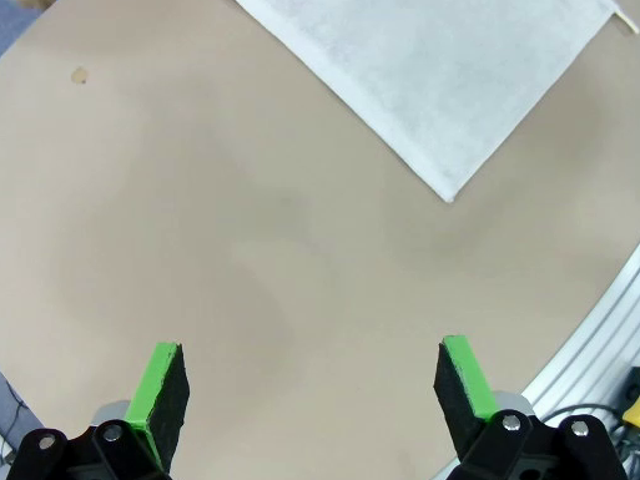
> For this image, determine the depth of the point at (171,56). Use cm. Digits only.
37.1
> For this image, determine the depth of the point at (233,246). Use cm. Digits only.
36.6
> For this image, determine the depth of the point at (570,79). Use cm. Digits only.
39.0
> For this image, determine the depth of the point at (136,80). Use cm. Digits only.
36.8
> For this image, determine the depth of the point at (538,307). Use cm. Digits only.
37.7
